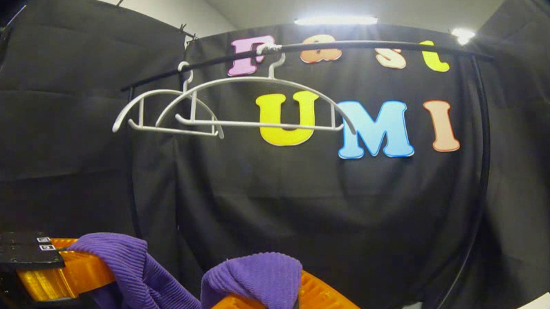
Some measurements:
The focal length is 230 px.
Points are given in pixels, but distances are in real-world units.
Straight-line distance, the spot at pixel (187, 209) to the spot at pixel (402, 272): 1161 millimeters.
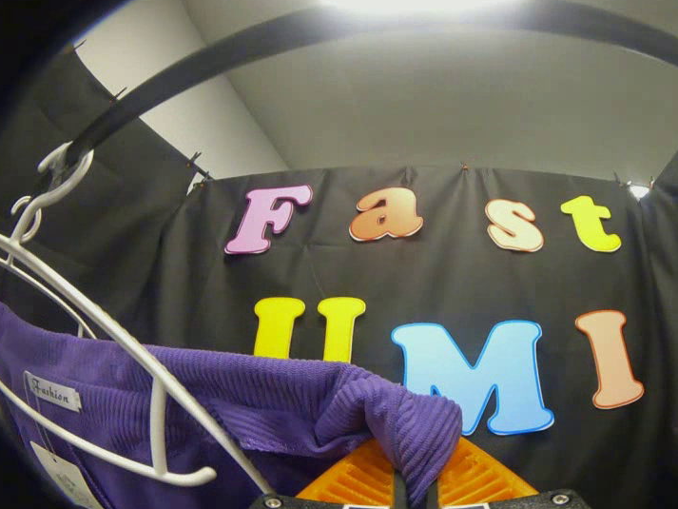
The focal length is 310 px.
Straight-line distance, the spot at pixel (345, 277) to the spot at pixel (354, 135): 2071 millimeters.
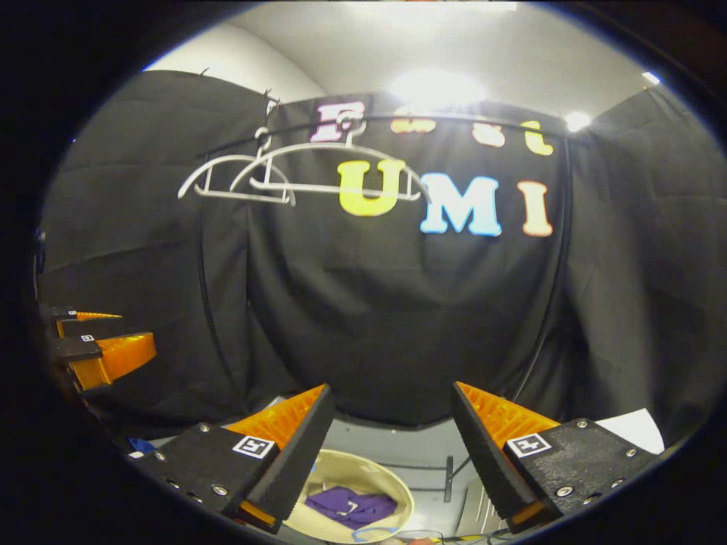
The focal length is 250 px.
Straight-line distance, the spot at pixel (285, 387) to the spot at pixel (264, 396): 144 millimeters.
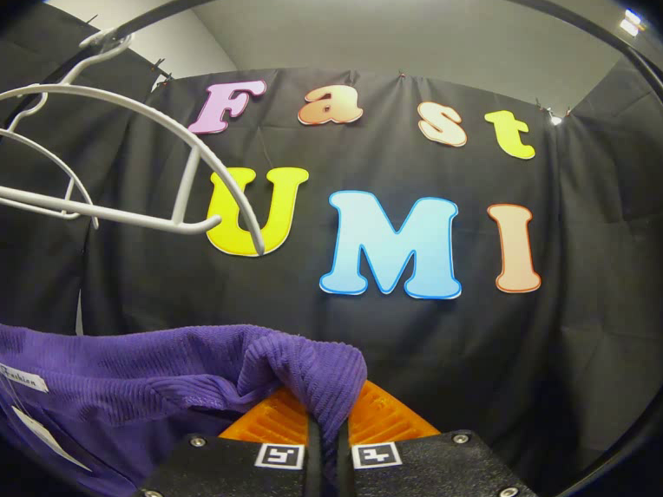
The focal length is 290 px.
Straight-line distance, the spot at pixel (239, 394) to the spot at pixel (351, 137): 835 millimeters.
